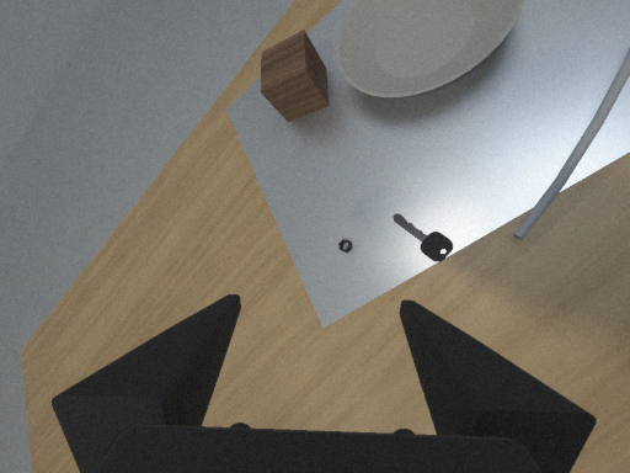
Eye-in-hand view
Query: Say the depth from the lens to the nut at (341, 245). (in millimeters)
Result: 234 mm.
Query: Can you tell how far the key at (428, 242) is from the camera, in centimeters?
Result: 20.4 cm.
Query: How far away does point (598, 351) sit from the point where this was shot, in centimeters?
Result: 15.5 cm.
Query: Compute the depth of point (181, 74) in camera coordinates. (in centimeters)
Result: 218.1 cm.
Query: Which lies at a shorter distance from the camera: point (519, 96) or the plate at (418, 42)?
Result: Point (519, 96).
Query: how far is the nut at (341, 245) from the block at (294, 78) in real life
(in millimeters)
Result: 148 mm.
